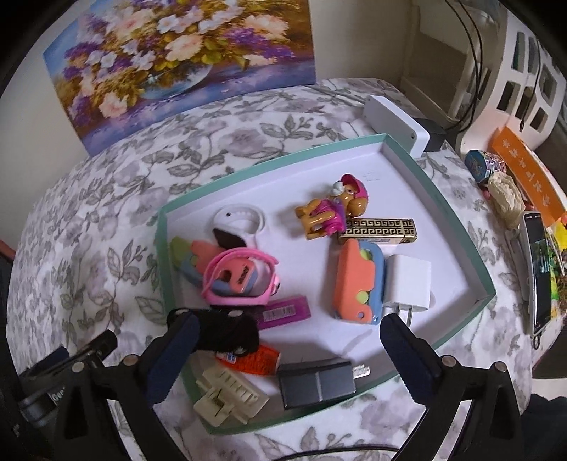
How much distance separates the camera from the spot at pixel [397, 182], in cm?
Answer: Around 23.0 centimetres
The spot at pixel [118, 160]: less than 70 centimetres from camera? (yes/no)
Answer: Yes
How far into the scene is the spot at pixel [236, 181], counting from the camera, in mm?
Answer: Around 224 millimetres
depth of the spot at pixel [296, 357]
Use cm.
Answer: Around 16.5 centimetres
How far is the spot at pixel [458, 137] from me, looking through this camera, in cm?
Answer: Around 24.5 centimetres
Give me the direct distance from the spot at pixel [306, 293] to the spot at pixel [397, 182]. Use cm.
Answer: Around 17.1 centimetres
